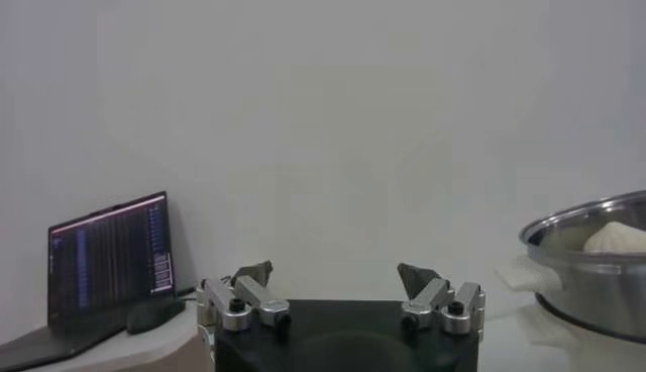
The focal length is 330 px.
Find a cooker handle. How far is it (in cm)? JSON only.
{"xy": [528, 277], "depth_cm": 33.8}
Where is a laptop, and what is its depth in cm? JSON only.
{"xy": [111, 257], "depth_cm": 79.6}
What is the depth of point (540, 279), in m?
0.330
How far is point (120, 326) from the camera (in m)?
0.581
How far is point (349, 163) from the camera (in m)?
0.716
